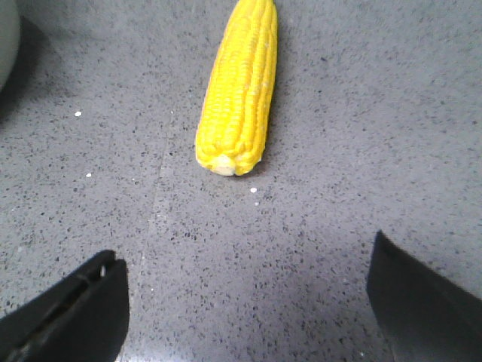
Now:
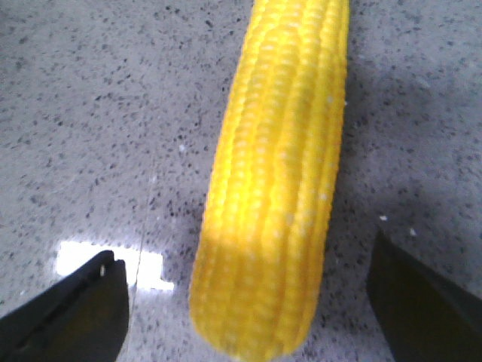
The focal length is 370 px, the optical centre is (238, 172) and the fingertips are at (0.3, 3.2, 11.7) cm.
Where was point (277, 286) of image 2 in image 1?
[241, 114]
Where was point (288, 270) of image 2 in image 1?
[246, 108]
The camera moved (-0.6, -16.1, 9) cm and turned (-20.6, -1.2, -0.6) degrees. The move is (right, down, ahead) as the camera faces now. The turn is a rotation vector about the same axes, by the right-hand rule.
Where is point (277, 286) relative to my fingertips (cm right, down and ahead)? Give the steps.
In image 1: (241, 114)
Lens distortion: small
Without the rotation = (241, 114) rotated by (20.6, 1.2, 0.6) degrees = (251, -37)
Parallax in y = -37 - 286 = -323 px
Pixels from centre = -37 - 172 = -209 px
Depth = (focal length × move down - pixels from centre × move ahead) / parallax = (370 × (-16.1) - (-209) × 9) / (-323) = (-5957 - (-1881)) / (-323) = -4076 / (-323) = 12.6 cm
Right of the camera = (x - centre x) × depth / focal length = (277 - 238) × 12.6 / 370 = 1.3 cm
Down from the camera = (y - centre y) × depth / focal length = (286 - 172) × 12.6 / 370 = 3.9 cm
From the fingertips = (right, down, depth) - fingertips = (1.3, 3.9, 12.6) - (0.3, 3.2, 11.7) = (1.0, 0.7, 0.9) cm
Between the fingers? maybe
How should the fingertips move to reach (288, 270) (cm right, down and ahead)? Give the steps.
In image 1: (246, 108)
Lens distortion: small
Without the rotation = (246, 108) rotated by (20.6, 1.2, 0.6) degrees = (257, -45)
Parallax in y = -45 - 270 = -315 px
Pixels from centre = -45 - 172 = -217 px
Depth = (focal length × move down - pixels from centre × move ahead) / parallax = (370 × (-16.1) - (-217) × 9) / (-315) = (-5957 - (-1953)) / (-315) = -4004 / (-315) = 12.7 cm
Right of the camera = (x - centre x) × depth / focal length = (288 - 238) × 12.7 / 370 = 1.7 cm
Down from the camera = (y - centre y) × depth / focal length = (270 - 172) × 12.7 / 370 = 3.4 cm
From the fingertips = (right, down, depth) - fingertips = (1.7, 3.4, 12.7) - (0.3, 3.2, 11.7) = (1.4, 0.2, 1.0) cm
Between the fingers? maybe
